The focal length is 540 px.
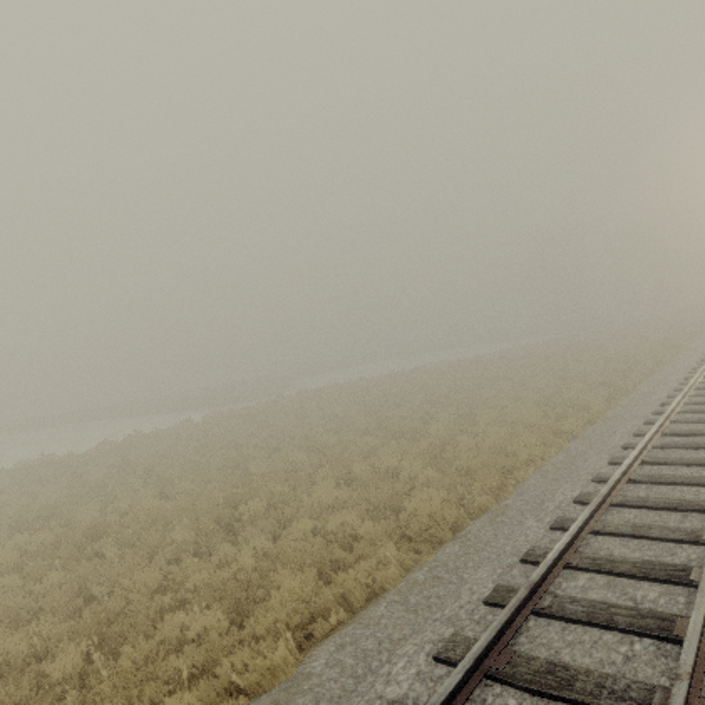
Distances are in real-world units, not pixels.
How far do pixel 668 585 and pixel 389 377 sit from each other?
3290 centimetres

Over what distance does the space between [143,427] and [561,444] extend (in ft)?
108

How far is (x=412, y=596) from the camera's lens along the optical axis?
649cm

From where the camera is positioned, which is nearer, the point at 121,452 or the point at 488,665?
the point at 488,665

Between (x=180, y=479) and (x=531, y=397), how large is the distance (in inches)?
487

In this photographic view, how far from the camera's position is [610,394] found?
1828 cm

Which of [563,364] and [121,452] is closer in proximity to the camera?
[121,452]

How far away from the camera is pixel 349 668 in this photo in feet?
17.2

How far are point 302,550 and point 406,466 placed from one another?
5146 millimetres

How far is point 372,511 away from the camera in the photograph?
10.8 meters

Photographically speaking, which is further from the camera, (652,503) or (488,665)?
(652,503)

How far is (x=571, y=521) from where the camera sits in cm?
748

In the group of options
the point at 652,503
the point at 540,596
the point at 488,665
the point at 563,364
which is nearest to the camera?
the point at 488,665

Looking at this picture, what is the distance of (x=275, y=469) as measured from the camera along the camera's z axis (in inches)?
604

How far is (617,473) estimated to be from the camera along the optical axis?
28.5 feet

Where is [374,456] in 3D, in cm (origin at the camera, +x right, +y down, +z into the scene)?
(63, 311, 1546)

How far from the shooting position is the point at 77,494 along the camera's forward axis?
16.5 m

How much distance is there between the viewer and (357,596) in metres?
7.17

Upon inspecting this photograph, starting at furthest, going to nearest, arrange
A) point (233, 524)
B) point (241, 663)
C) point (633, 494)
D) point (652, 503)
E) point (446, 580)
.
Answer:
1. point (233, 524)
2. point (633, 494)
3. point (652, 503)
4. point (446, 580)
5. point (241, 663)

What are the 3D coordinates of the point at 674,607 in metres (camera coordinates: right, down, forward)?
(3.18, 2.54, 5.16)
